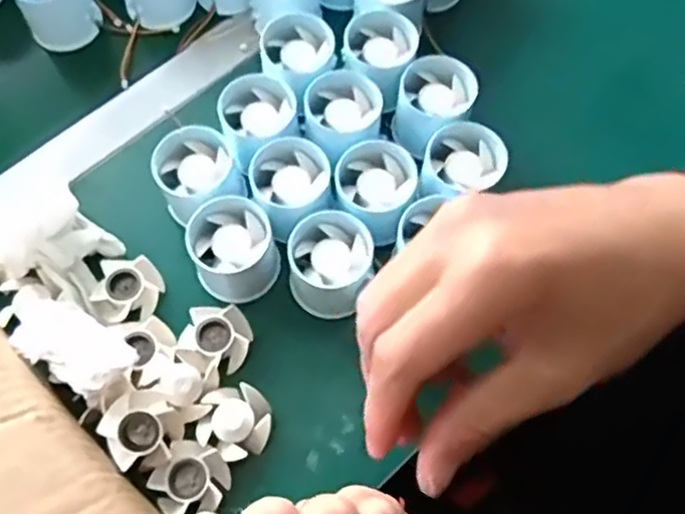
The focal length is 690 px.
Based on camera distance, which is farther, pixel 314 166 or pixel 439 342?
pixel 314 166

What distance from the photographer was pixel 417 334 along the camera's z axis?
8.95 inches

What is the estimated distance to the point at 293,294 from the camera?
454mm

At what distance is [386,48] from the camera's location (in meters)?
0.495

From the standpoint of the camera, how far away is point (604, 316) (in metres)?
0.234

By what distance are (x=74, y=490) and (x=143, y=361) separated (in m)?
0.106

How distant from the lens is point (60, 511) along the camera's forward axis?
0.324 m

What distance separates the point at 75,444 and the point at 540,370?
25.2cm

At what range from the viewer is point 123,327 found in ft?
1.443

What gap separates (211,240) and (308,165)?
8.1 centimetres

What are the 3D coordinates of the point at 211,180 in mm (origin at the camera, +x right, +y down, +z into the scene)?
(-84, -49, 446)

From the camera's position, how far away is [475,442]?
0.247 m

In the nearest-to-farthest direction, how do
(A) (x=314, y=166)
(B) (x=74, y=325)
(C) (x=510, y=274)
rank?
(C) (x=510, y=274)
(B) (x=74, y=325)
(A) (x=314, y=166)

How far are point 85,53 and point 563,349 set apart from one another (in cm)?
48.3

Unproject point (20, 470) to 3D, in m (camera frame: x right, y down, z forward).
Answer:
(-0.151, 0.100, 0.326)

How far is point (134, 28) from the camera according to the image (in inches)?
21.88

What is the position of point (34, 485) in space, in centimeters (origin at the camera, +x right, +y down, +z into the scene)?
(-14.4, 10.7, 32.5)

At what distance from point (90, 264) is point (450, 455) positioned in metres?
0.308

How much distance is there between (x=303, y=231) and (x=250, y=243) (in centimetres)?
3.4

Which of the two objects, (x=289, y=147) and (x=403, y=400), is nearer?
(x=403, y=400)

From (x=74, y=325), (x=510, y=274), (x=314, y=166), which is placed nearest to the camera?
(x=510, y=274)

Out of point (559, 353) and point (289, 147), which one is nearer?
point (559, 353)

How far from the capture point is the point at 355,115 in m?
0.472
